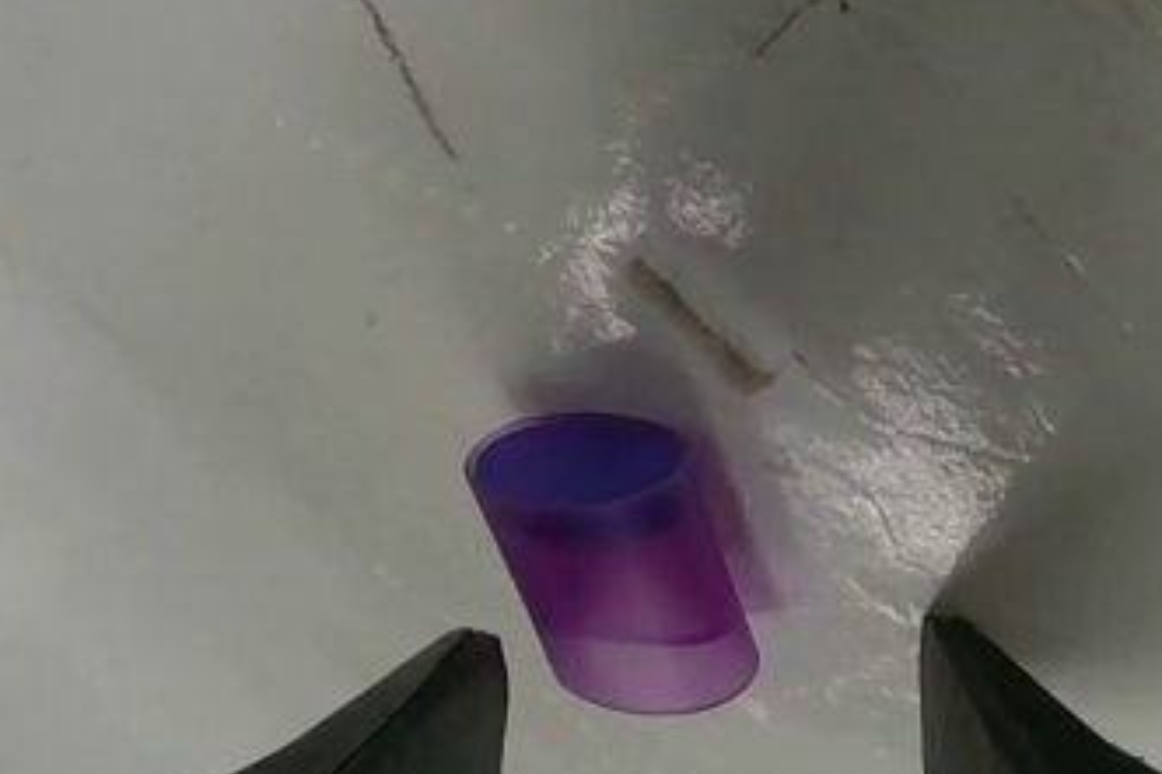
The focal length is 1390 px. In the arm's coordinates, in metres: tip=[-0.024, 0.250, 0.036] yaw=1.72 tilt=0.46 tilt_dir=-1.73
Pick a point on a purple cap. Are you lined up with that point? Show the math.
Purple cap: at (593, 506)
Spot straight below the gripper: (768, 560)
Gap right in the image ≈ -0.014 m
Gap up in the image ≈ 0.015 m
Image right, in the arm's axes = (cos(yaw), sin(yaw)) = (cos(1.72), sin(1.72)) = (-0.149, 0.989)
Image up, in the arm's axes = (-sin(yaw), cos(yaw)) = (-0.989, -0.149)
Move = gap right · image right + gap up · image up = -0.014 · (-0.149, 0.989) + 0.015 · (-0.989, -0.149) = (-0.013, -0.016) m
Target = tip + move = (-0.024, 0.250) + (-0.013, -0.016) = (-0.037, 0.234) m
Length of the move = √((-0.013)² + (-0.016)²) = 0.021 m
Lined up (within 0.02 m)? 0.021 ≥ 0.02, so no
